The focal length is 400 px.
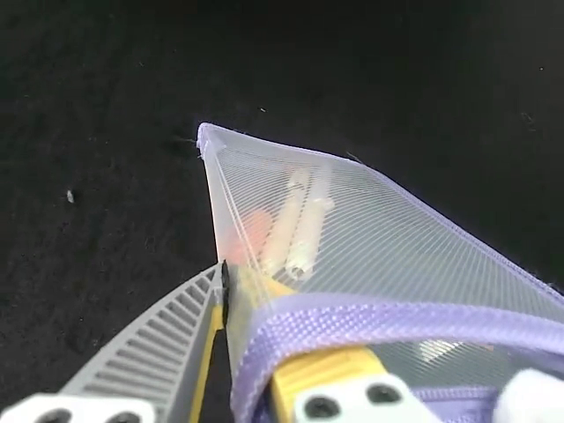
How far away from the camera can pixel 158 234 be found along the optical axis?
0.271 metres

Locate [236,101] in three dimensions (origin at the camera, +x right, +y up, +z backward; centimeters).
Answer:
(-2.5, 7.5, -28.6)

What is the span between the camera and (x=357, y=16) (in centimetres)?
30.8

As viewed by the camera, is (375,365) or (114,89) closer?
(375,365)

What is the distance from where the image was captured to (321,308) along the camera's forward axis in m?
0.082

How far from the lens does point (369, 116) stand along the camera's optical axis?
0.307m

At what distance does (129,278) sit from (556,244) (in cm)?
34.1

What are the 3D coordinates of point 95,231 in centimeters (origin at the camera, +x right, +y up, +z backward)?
(-11.5, -1.6, -26.3)

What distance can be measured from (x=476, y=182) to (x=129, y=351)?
0.313 metres

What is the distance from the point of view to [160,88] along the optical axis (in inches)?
10.85

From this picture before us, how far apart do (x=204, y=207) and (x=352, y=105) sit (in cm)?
13.5

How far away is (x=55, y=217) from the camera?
0.259 metres

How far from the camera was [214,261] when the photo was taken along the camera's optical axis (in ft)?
0.915

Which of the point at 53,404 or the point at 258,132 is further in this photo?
the point at 258,132

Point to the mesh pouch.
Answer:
(371, 237)

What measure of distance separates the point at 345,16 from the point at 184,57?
0.413 ft

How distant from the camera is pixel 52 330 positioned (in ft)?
0.838
